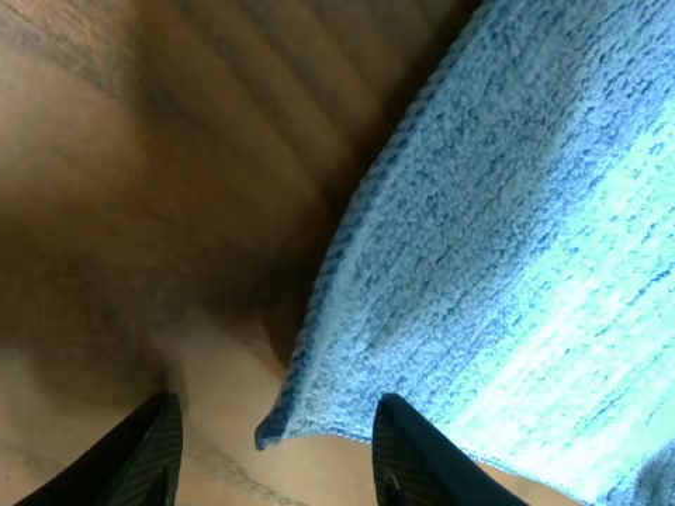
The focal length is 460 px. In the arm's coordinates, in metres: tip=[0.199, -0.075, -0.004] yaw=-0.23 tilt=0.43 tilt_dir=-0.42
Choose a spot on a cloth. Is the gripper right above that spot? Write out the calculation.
Cloth: at (515, 301)
Where the gripper would land: (247, 376)
Offset right in the picture ~ 0.072 m
Offset up in the picture ~ 0.007 m
Picture right, in the arm's axes = (cos(yaw), sin(yaw)) = (cos(-0.23), sin(-0.23)) = (0.974, -0.228)
Picture up, in the arm's axes = (-sin(yaw), cos(yaw)) = (0.228, 0.974)
Move = offset right * picture right + offset up * picture up = 0.072 * (0.974, -0.228) + 0.007 * (0.228, 0.974) = (0.072, -0.010) m
New position = tip + move = (0.199, -0.075) + (0.072, -0.010) = (0.271, -0.085) m
Length of the move = sqrt(0.072**2 + (-0.010)**2) = 0.073 m
Lined up (within 0.02 m)? 0.073 >= 0.02, so no
